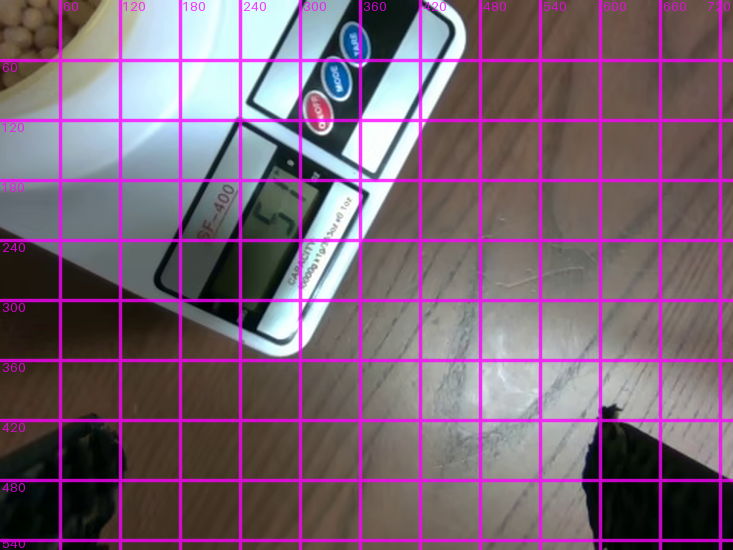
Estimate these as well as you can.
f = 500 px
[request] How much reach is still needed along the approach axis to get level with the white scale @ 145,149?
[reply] approximately 4.0 inches
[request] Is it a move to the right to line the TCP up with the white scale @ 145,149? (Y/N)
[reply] N
